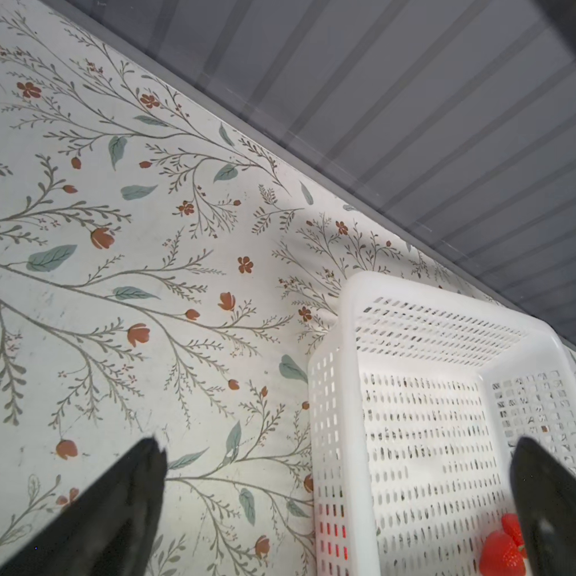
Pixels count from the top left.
[request] In the image from the wrist camera, what shift lines the gripper up on the strawberry at <500, 559>? Measure in millimeters.
[reply] Needs 156 millimeters right and 325 millimeters down to point at the strawberry at <500, 559>.
[request] For alignment with the white basket at <439, 375>, what lateral step should the arm take? Measure in millimeters.
[reply] Roughly 126 millimeters right for the white basket at <439, 375>.
[request] Let me know the depth of the strawberry at <500, 559>. Measure in millimeters.
[reply] 360 millimeters or so.
